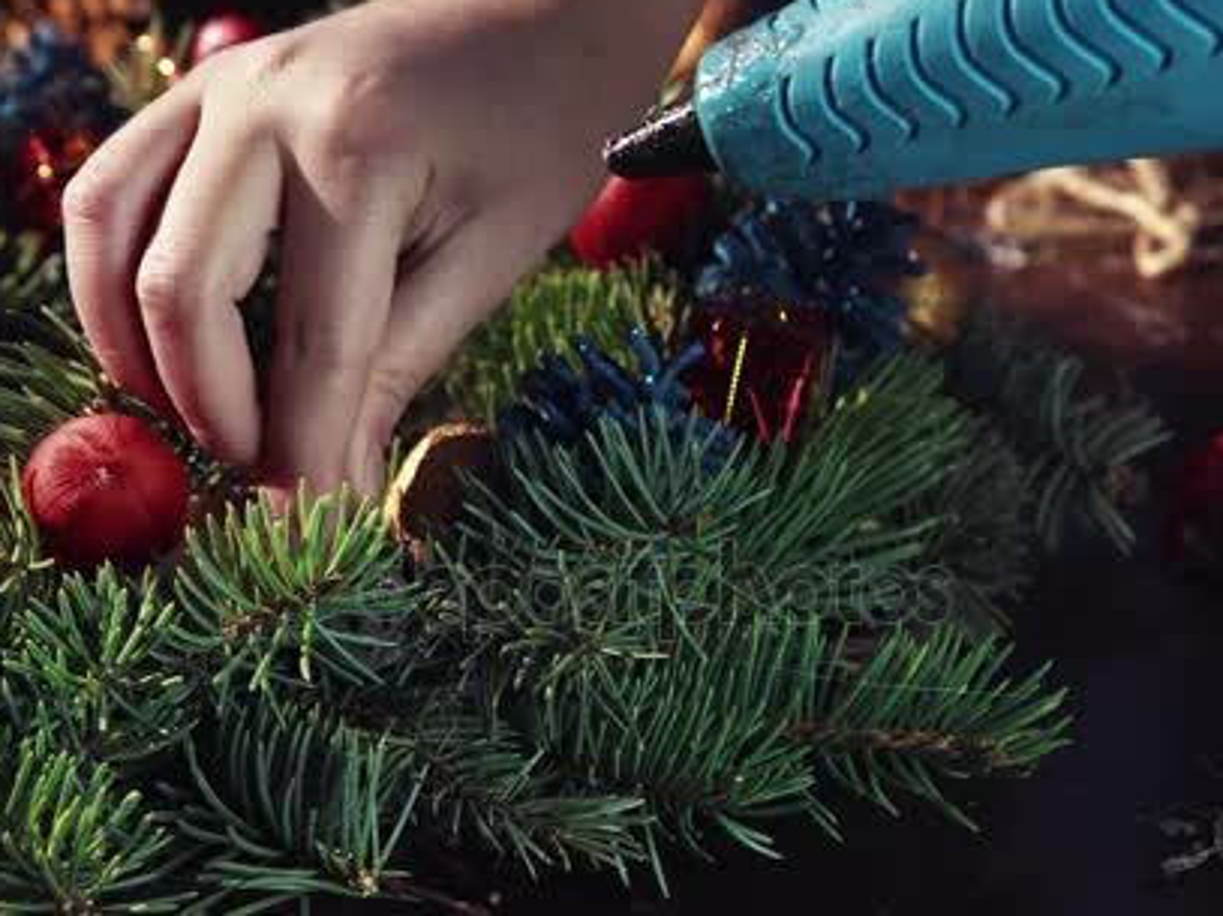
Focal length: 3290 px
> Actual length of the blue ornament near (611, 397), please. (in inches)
1.7 inches.
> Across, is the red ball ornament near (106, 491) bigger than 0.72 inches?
Yes.
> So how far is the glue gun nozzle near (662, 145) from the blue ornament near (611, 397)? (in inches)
2.1 inches.
